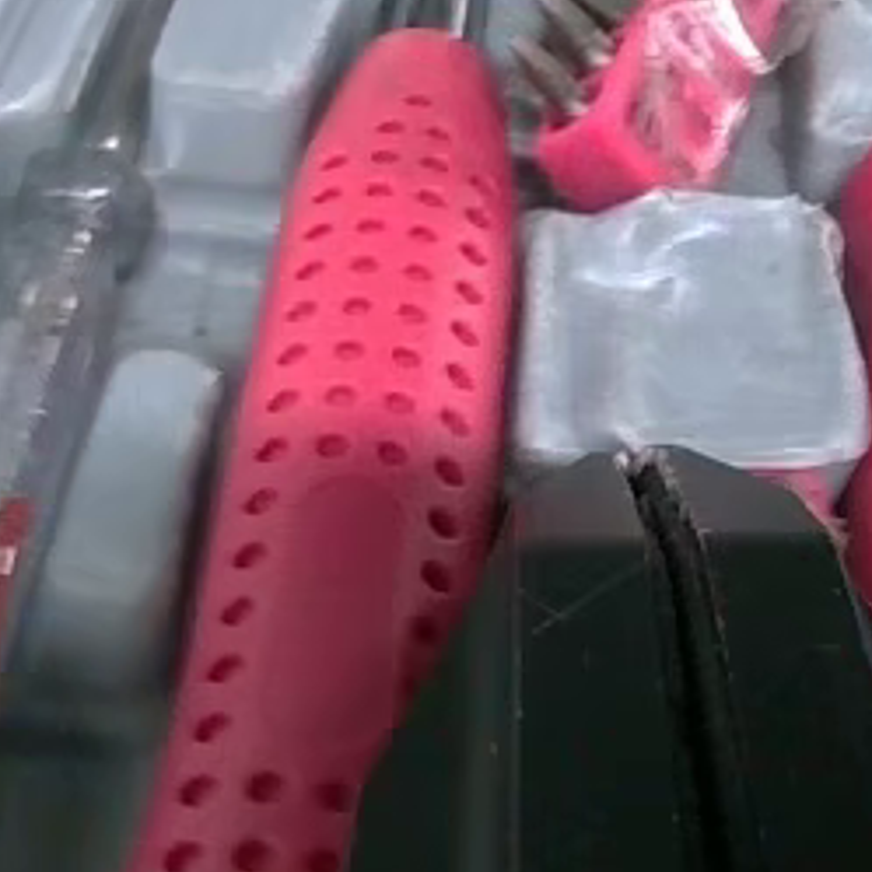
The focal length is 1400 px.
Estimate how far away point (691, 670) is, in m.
0.069
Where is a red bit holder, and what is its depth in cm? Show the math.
Pixel: (663, 113)
Edge pixels: (621, 24), (743, 101)
Size in pixels = √((743 − 621)² + (101 − 24)²) = 144 px
Physical size ≈ 1.5 cm
Distance = focal length × physical size / size in pixels = 1400 × 1.5 / 144 = 14.6 cm
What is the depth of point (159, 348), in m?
0.124
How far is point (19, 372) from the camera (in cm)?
11.5
